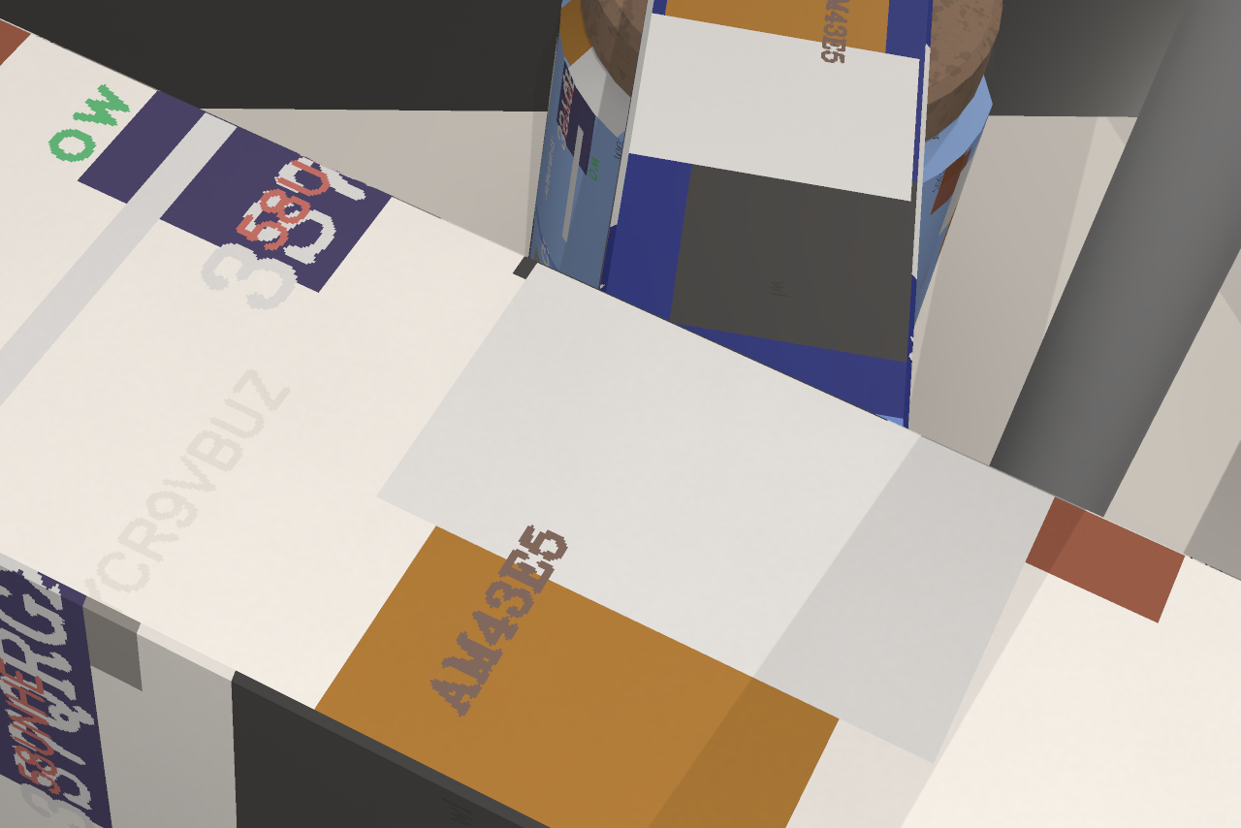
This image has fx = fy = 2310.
[request] Looking from the camera, how much further away is pixel 983,116 than pixel 583,460? Tell me briefly.
[reply] 7.6 inches.
[request] Does pixel 603,217 appear deeper in the image than pixel 30,391? (yes/no)
[reply] yes
[request] If I'm looking through this camera, how far away is pixel 14,212? Tell me briefly.
[reply] About 9.6 inches.
[request] Between pixel 276,812 and pixel 583,460, how far is it? Tell me briefly.
[reply] Approximately 1.8 inches.
[request] For this image, determine the depth of pixel 658,495. Tell me briefly.
[reply] Looks like 9.1 inches.
[request] Pixel 276,812 — depth? Tell me briefly.
[reply] 9.1 inches, roughly.
[request] Find the real distance, not the image one, between pixel 30,391 and pixel 983,116. Tell me briefly.
[reply] They're about 9.4 inches apart.
[request] Distance from pixel 603,217 to pixel 14,212? Tell me briefly.
[reply] 7.8 inches
